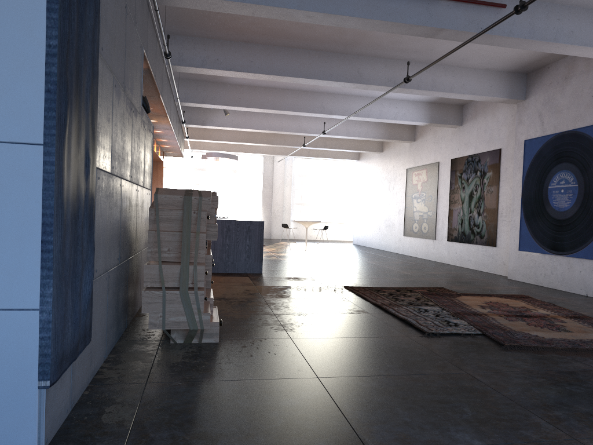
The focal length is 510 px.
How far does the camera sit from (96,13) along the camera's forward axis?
2830mm

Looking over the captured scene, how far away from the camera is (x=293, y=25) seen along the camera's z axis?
7.78m

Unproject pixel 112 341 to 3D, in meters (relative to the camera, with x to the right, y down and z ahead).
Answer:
(-1.59, 0.83, 3.96)

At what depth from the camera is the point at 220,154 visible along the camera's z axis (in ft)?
47.7

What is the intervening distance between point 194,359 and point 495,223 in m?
8.81

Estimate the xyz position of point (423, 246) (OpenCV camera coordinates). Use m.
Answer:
(3.01, 0.37, 14.73)

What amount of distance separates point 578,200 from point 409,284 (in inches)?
120

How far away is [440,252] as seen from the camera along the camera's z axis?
1361 cm

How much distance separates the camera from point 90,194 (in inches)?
111

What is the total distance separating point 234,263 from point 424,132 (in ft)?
26.4

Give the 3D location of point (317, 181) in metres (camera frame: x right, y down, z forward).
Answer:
(-0.03, -2.42, 23.89)

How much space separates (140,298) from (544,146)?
7368mm

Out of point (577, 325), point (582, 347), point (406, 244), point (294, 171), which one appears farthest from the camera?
point (294, 171)

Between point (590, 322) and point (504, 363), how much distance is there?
2.32 metres

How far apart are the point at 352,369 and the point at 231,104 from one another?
29.4ft

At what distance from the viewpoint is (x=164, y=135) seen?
11122 mm

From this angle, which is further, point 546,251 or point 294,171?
point 294,171

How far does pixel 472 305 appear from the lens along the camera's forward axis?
21.4 feet

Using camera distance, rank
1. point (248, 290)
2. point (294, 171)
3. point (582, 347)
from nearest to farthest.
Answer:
point (582, 347) < point (248, 290) < point (294, 171)

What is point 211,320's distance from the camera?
4377 millimetres

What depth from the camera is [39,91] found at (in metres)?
2.16

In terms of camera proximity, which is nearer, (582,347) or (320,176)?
(582,347)

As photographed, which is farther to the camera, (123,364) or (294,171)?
(294,171)
